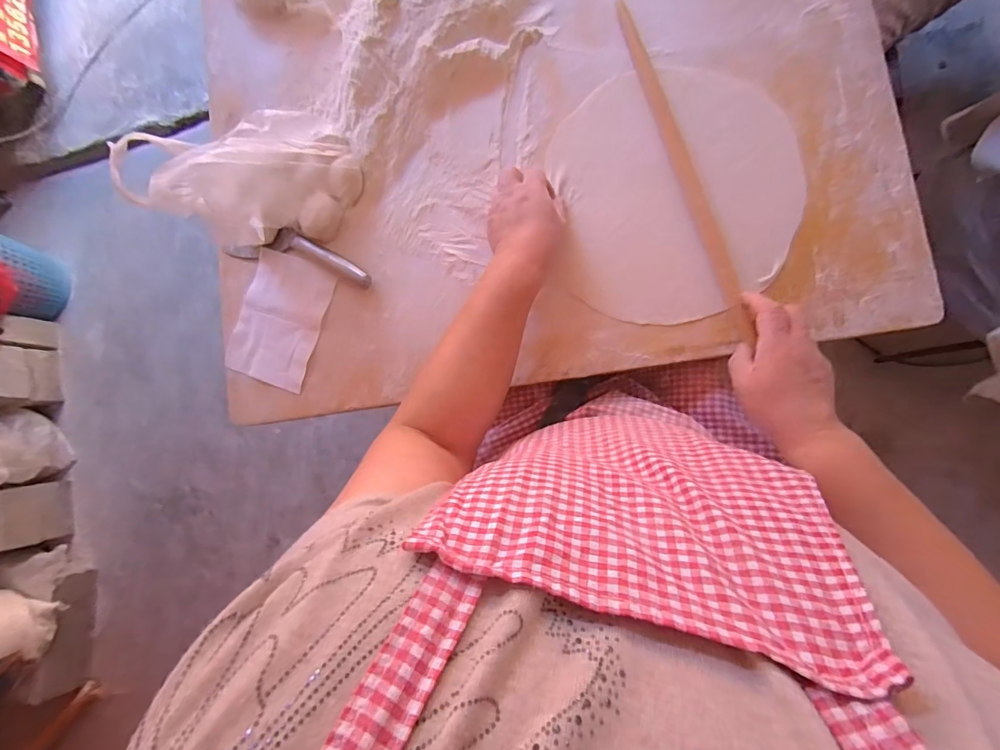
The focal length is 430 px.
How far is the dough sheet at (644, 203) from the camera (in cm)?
44.1
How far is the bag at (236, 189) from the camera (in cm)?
43.6
